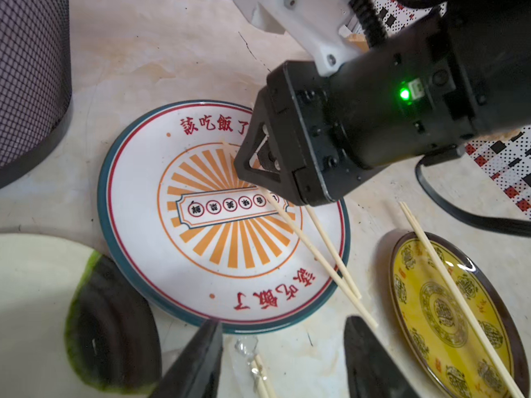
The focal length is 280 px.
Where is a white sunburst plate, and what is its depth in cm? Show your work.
Pixel: (205, 248)
Endpoints: (147, 113), (253, 332)
Apparent size = sqrt((253 - 147)**2 + (332 - 113)**2) = 243 px
True size ~ 17.7 cm
Depth = focal length * true size / apparent size = 280 * 17.7 / 243 = 20.4 cm
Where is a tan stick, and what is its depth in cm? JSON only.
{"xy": [341, 264], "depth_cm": 21.8}
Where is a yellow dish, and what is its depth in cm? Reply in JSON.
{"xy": [448, 349], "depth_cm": 24.3}
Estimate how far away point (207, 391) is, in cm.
8.3
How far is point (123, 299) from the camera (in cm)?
15.5
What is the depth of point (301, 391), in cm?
17.8
